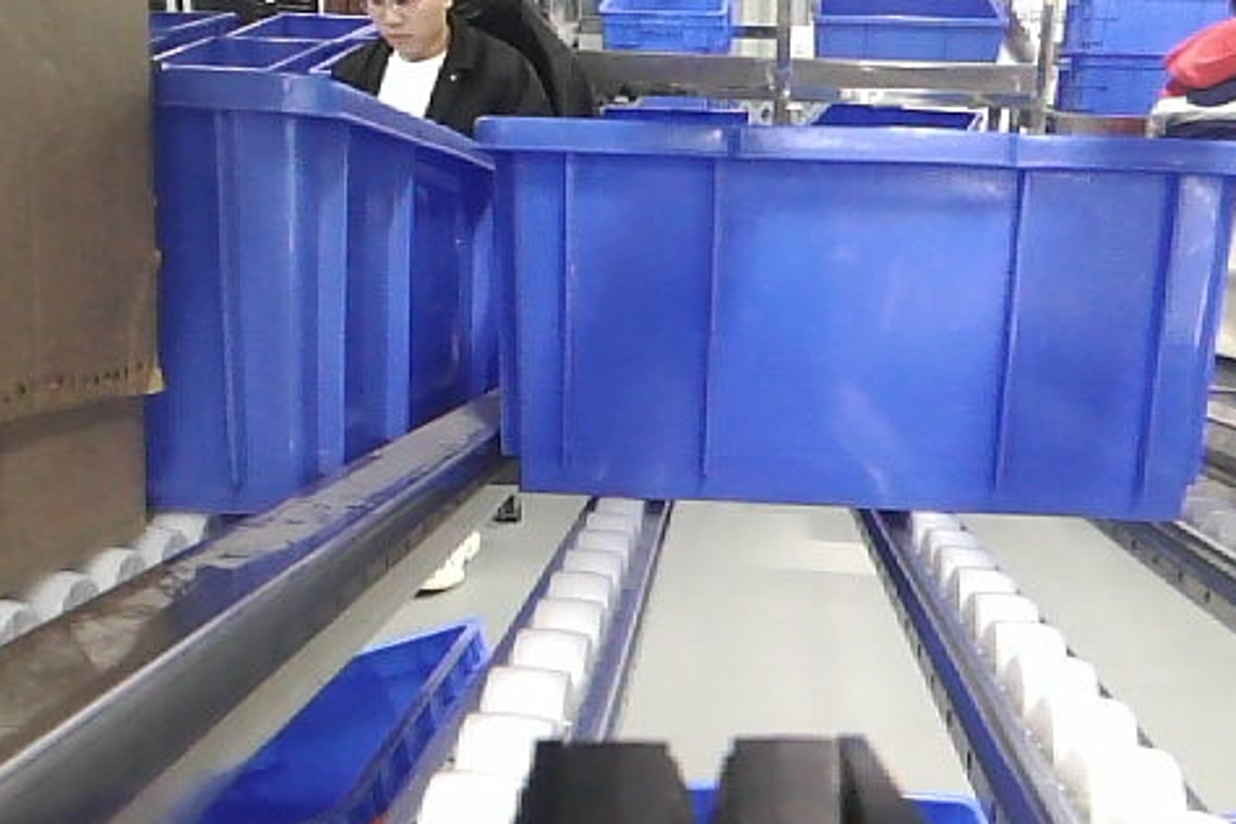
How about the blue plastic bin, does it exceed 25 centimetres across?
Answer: No.
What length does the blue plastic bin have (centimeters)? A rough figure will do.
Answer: 32 centimetres.
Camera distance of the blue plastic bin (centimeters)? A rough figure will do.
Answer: 60 centimetres.
